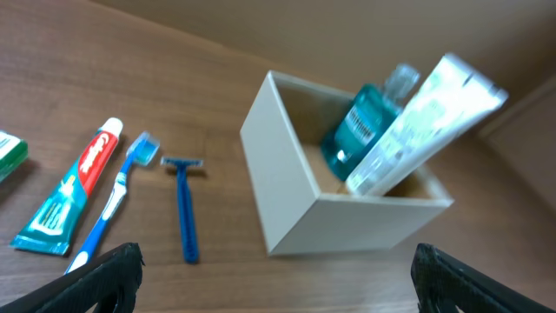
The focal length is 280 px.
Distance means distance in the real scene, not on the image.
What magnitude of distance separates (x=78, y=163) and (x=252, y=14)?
1.432 feet

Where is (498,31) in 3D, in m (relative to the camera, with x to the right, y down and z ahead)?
(0.551, -0.316, 0.702)

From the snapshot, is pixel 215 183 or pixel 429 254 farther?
pixel 215 183

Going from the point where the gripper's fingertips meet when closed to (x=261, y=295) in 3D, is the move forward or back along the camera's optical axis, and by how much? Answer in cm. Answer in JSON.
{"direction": "forward", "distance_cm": 16.1}

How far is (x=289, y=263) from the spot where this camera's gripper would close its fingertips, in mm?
211

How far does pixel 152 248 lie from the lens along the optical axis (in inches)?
9.55

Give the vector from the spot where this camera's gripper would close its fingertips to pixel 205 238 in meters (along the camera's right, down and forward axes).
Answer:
(-0.070, 0.044, 0.175)

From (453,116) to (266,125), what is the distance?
0.19 meters

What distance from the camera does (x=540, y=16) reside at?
69.4cm

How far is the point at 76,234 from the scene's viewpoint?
22.4cm

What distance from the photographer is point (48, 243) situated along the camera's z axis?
8.08 inches

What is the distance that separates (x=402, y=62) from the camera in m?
0.71

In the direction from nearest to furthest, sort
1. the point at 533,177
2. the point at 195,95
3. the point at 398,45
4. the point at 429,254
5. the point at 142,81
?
1. the point at 429,254
2. the point at 142,81
3. the point at 195,95
4. the point at 398,45
5. the point at 533,177

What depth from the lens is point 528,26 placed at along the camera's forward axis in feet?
2.33

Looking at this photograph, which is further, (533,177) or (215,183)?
(533,177)

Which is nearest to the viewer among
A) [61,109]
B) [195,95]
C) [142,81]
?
[61,109]

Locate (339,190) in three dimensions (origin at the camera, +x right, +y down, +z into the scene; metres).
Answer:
(0.086, 0.048, 0.404)

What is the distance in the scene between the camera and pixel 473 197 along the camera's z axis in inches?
23.40

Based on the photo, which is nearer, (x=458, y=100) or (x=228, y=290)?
(x=228, y=290)

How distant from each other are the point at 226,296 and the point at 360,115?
271mm

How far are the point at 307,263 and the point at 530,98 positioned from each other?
1.01 metres

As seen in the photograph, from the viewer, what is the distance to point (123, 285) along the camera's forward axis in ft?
0.28

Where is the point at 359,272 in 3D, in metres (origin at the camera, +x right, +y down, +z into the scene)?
(0.092, 0.132, 0.323)

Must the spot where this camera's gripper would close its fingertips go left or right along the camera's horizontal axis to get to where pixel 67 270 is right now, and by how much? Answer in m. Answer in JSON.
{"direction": "left", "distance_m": 0.152}

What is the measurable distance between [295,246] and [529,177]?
934 millimetres

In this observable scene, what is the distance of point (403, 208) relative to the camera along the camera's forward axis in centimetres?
27.7

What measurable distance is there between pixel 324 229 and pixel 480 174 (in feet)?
2.09
